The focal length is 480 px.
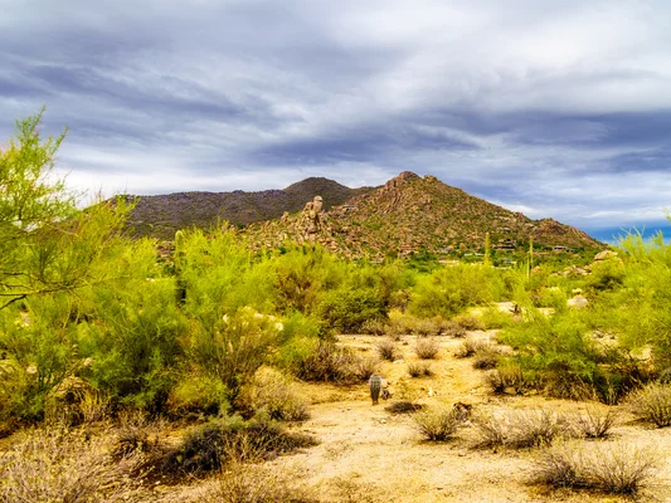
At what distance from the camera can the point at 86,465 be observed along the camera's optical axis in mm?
5274

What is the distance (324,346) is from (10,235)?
9479 millimetres

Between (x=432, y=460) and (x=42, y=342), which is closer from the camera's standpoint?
(x=432, y=460)

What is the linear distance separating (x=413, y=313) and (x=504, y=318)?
12.4 meters

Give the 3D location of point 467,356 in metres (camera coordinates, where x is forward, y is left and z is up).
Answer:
(15.70, -4.31, -3.43)

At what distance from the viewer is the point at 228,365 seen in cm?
979

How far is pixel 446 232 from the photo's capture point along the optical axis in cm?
6601

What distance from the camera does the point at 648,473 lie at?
18.8 ft

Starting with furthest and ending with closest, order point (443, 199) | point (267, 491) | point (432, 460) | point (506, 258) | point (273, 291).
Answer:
point (443, 199)
point (506, 258)
point (273, 291)
point (432, 460)
point (267, 491)

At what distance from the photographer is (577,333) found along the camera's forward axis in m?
10.6

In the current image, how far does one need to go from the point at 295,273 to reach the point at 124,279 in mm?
10913

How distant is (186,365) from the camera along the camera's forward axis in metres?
9.66

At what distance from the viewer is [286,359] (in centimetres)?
1039

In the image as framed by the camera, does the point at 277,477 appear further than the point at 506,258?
No

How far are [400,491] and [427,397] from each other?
5.98m

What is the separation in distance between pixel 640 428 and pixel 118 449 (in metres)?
8.36

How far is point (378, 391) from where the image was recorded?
1129 cm

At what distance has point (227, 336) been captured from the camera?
9910mm

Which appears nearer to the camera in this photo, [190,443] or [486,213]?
[190,443]

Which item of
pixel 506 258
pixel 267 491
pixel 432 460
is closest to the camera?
pixel 267 491

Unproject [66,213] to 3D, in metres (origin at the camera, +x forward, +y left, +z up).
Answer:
(7.35, 4.07, 0.58)

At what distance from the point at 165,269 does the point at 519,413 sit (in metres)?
8.15

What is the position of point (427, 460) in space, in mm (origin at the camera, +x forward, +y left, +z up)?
(7062, -1347, -3071)
